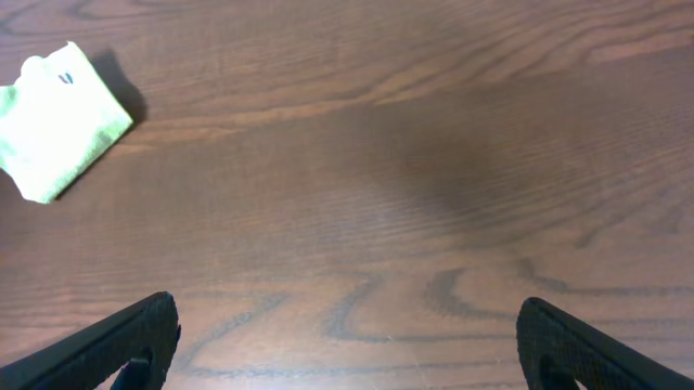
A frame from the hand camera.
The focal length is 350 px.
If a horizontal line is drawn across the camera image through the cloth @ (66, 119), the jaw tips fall below it.
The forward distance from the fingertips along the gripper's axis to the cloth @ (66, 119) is 292 millimeters.
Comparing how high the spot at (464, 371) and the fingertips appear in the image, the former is lower.
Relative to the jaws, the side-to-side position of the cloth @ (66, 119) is 294 millimeters to the left.
